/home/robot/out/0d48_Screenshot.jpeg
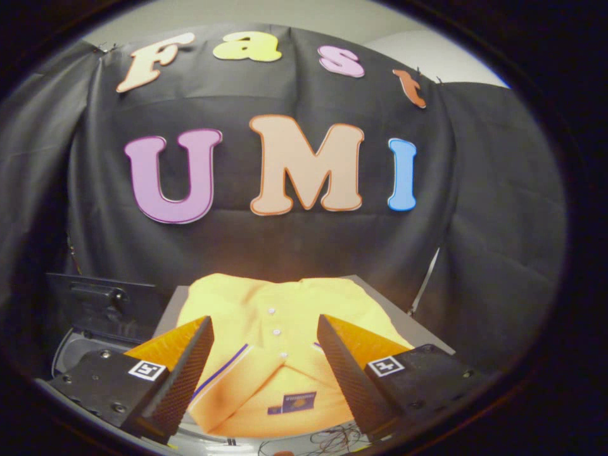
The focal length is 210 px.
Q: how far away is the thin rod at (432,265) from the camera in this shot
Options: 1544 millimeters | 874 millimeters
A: 874 millimeters
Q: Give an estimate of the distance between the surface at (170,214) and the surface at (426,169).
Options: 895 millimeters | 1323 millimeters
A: 895 millimeters
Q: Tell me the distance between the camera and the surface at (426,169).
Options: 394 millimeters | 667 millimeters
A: 667 millimeters
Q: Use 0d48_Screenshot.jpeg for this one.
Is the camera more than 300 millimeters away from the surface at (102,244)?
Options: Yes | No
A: Yes
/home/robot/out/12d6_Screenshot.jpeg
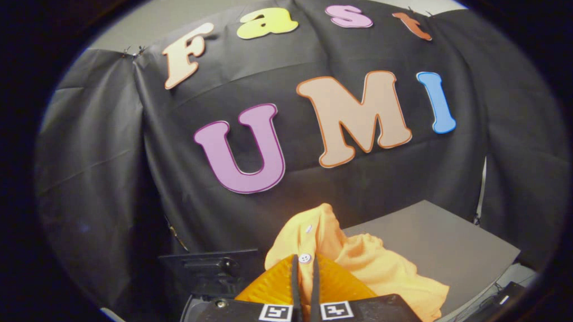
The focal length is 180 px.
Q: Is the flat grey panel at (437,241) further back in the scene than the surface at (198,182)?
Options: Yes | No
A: No
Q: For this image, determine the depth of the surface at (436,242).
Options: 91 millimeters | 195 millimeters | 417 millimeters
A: 195 millimeters
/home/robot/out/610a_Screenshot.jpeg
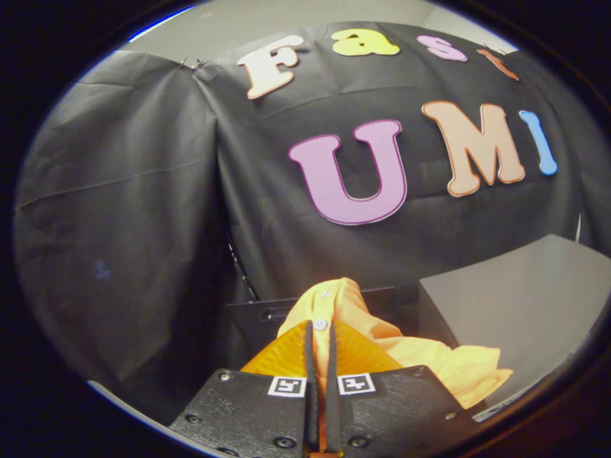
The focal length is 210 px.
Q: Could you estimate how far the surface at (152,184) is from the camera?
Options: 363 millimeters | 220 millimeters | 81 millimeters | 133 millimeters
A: 363 millimeters
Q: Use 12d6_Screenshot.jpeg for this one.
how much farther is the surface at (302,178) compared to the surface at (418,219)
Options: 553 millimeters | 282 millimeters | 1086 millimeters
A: 282 millimeters
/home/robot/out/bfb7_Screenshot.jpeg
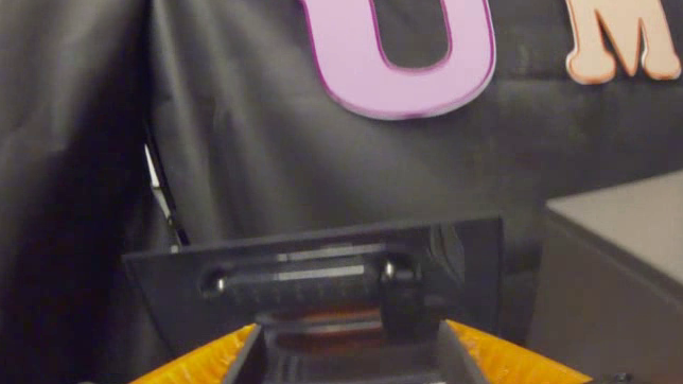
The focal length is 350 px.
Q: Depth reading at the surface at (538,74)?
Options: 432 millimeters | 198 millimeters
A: 432 millimeters
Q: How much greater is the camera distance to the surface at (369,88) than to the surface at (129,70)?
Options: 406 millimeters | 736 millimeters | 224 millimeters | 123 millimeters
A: 123 millimeters
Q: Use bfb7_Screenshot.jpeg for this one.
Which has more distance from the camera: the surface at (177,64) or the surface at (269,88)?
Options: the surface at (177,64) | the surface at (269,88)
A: the surface at (269,88)
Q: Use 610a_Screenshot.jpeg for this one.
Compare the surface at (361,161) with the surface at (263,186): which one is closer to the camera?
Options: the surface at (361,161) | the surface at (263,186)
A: the surface at (361,161)
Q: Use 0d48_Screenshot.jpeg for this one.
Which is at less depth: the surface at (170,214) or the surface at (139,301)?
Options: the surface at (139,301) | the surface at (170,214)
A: the surface at (139,301)
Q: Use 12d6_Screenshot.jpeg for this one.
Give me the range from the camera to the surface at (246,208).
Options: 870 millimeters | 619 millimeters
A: 619 millimeters
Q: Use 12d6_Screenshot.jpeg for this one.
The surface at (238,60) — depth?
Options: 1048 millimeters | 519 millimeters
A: 519 millimeters
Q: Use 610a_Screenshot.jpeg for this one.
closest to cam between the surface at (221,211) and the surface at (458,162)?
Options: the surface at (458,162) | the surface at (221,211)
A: the surface at (458,162)
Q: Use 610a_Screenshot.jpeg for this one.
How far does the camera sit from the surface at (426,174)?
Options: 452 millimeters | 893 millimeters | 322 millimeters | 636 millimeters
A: 452 millimeters
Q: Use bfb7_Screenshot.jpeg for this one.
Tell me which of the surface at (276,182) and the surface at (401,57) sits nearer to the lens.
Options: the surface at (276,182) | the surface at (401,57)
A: the surface at (401,57)
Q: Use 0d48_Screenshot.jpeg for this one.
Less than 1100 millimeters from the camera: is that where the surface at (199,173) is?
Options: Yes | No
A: Yes
